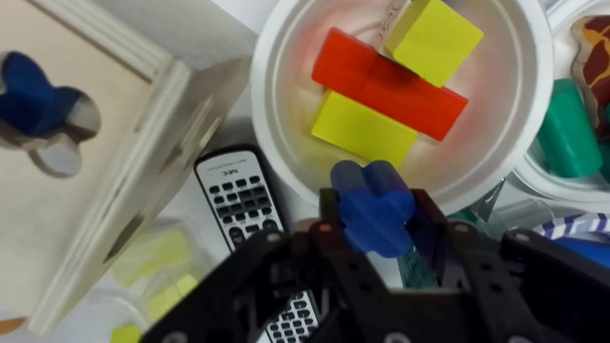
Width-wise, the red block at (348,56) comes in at 29 mm.
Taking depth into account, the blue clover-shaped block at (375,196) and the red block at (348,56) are 83 mm apart.
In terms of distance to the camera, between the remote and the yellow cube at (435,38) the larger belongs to the remote.
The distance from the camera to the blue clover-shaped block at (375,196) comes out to 159 mm.
